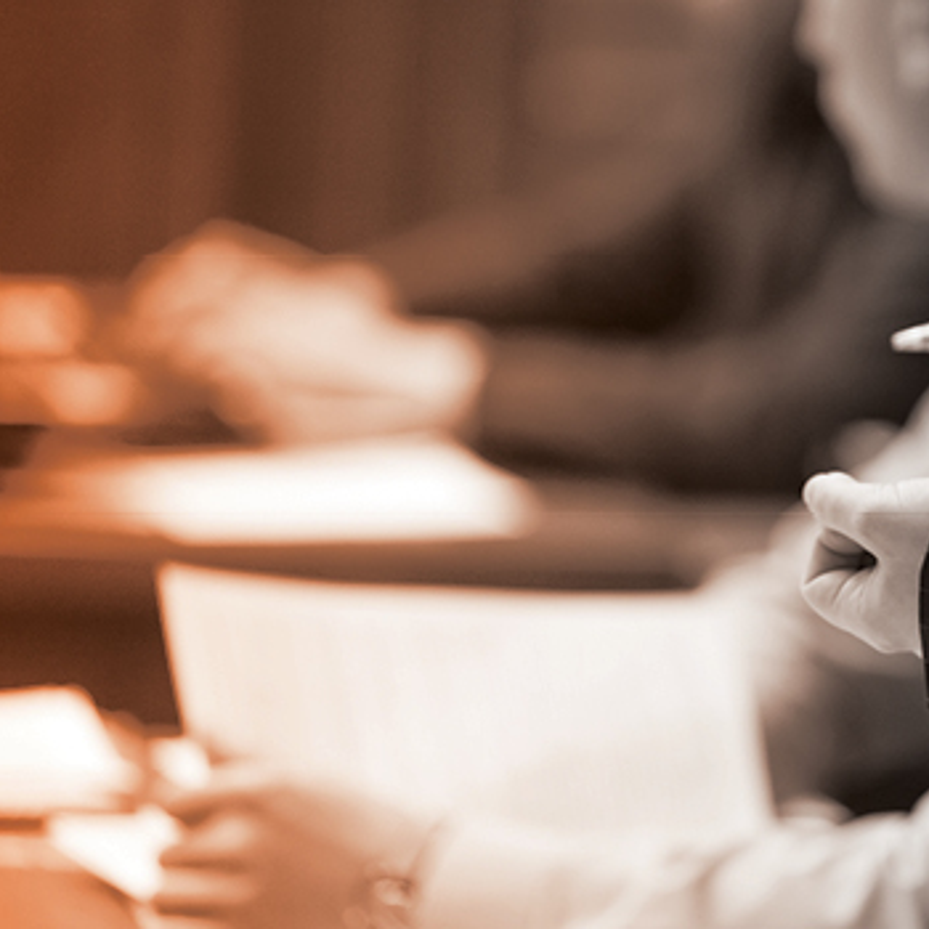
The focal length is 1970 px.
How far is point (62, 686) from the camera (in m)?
0.739
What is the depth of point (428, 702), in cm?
80.2
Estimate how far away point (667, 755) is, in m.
0.854
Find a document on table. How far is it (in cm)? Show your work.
Pixel: (479, 699)
Edges: (171, 646), (760, 747)
Apparent size = √((760 − 171)² + (747 − 646)²) = 598 px
True size ≈ 24.7 cm
Depth = focal length × true size / apparent size = 1970 × 24.7 / 598 = 81.4 cm
